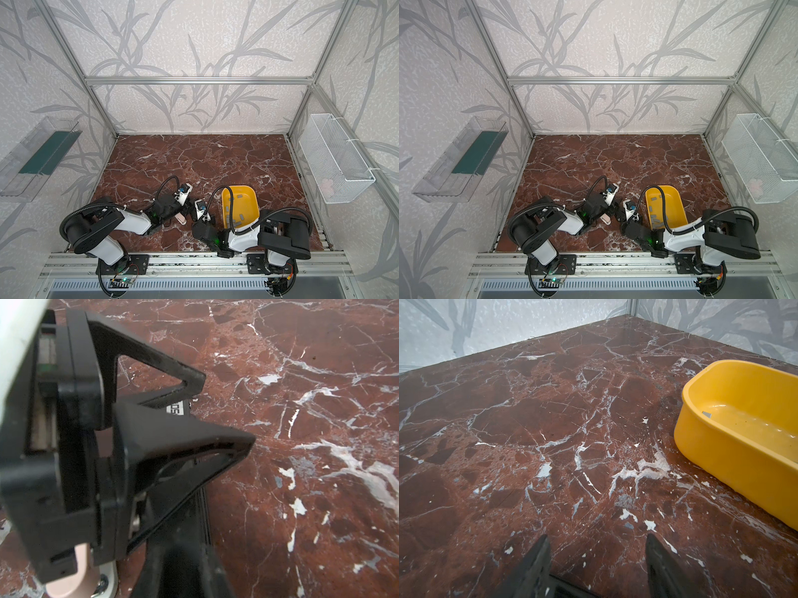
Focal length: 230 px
pointing line of jaws within 2.5 cm of the stapler seen at (72, 588)
Answer:
No.
I want to know how far the stapler seen at (72, 588) is from the camera. No need to be exact.
Answer:
~11 cm.
